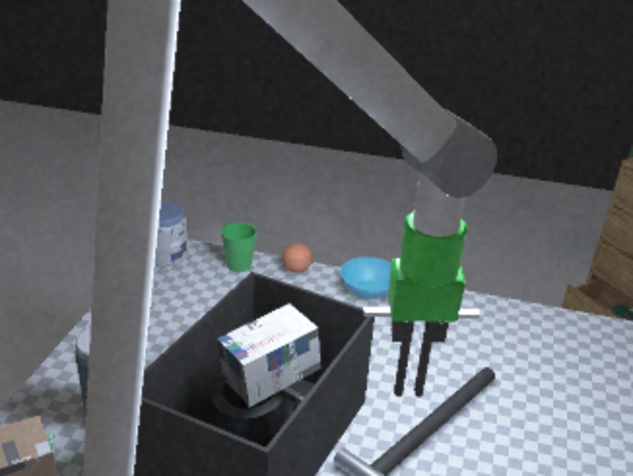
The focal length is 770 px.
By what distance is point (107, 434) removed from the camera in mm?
615

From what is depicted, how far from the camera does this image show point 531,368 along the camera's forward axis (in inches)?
48.66

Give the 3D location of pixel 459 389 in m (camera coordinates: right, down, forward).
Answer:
(0.218, 0.232, 1.150)

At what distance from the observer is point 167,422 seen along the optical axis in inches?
35.01

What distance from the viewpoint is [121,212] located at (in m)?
0.53

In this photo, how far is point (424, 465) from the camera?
104.5cm

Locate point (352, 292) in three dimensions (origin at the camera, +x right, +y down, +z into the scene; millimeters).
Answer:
(65, 98, 1366)

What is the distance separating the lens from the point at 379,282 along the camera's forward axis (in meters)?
1.42

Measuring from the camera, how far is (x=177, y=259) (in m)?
1.44

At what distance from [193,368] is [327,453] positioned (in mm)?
219

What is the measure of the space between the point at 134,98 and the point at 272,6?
10.4 cm

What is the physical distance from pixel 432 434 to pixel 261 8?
74.8 centimetres

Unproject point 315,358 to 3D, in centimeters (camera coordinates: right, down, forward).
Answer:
(-0.1, 16.4, 103.4)

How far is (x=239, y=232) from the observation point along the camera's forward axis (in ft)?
4.76

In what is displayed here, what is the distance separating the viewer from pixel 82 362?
1.03m
